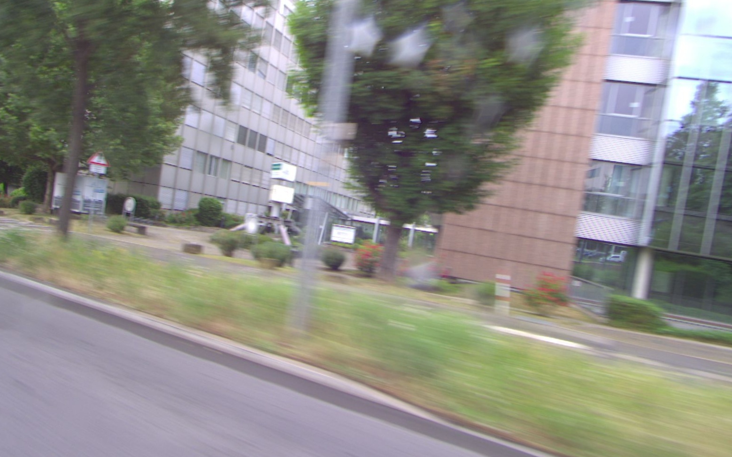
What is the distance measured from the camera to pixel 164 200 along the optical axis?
35398 millimetres

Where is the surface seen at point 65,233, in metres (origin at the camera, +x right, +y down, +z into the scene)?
(-7.01, 0.11, 10.51)

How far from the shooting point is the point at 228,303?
20.6 feet

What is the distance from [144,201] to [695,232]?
107 ft

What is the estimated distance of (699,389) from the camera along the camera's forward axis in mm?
5612

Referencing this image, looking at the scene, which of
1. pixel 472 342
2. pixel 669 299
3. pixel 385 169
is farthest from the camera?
pixel 669 299

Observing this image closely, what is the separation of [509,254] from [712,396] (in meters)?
16.7

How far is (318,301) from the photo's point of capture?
6.64m

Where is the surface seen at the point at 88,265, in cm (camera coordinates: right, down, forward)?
(-518, 67, 842)

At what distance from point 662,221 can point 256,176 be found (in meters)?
34.6

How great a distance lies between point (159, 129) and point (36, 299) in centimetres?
2215

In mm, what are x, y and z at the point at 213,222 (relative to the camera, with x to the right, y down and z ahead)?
(-11560, -432, 34613)

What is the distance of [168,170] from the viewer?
116 feet

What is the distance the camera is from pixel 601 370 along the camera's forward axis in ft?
20.7

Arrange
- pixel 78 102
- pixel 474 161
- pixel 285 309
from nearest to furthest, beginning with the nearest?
pixel 285 309
pixel 78 102
pixel 474 161

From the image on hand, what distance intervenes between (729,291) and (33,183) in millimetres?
45740

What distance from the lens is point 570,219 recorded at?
22038 millimetres

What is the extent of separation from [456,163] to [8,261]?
450 inches

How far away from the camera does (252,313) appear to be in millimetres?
6563

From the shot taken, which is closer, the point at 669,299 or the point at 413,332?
the point at 413,332

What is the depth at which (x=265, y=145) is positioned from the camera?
153ft

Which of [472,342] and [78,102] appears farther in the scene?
[78,102]

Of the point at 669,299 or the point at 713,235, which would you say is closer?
the point at 713,235
